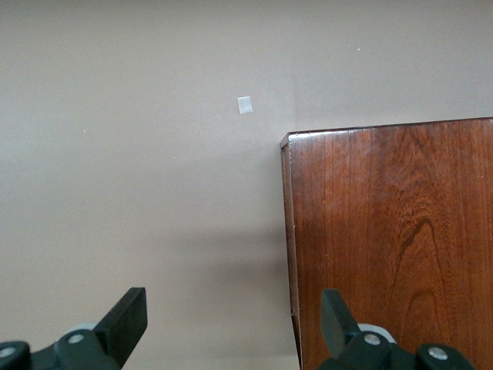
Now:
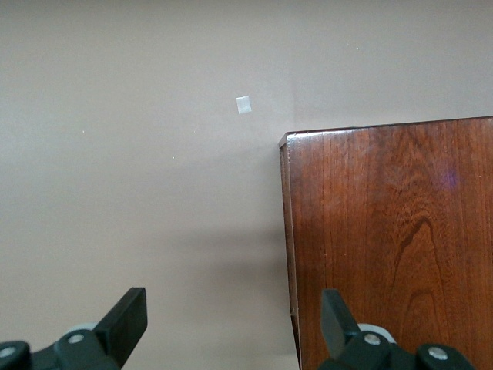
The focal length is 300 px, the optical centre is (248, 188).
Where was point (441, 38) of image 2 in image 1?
[442, 39]
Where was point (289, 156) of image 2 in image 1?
[290, 156]
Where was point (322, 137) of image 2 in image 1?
[324, 137]
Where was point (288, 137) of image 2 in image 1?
[290, 137]
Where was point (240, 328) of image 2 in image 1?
[241, 328]
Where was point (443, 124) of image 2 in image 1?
[444, 125]
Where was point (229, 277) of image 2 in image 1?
[230, 277]
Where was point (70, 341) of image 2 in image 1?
on the gripper
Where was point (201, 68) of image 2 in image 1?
[202, 68]
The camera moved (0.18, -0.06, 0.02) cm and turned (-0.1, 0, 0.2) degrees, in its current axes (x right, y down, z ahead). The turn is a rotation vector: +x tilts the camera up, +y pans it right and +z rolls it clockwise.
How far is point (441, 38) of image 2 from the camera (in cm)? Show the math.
Same point in image 1: (442, 39)
Lens distortion: small
Corrected for the turn = (442, 39) rotated by (0.1, 0, -0.2) degrees = (442, 38)
Disparity in x = 442 − 441 = 1 px, too small to triangulate
Depth by eye ≈ 52.8 cm
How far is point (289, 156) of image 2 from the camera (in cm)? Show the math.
Same point in image 1: (290, 156)
Lens distortion: small
Corrected for the turn = (290, 156) rotated by (0.1, 0, -0.2) degrees = (290, 155)
Disparity in x = 290 − 289 = 1 px, too small to triangulate
Depth by eye ≈ 35.3 cm
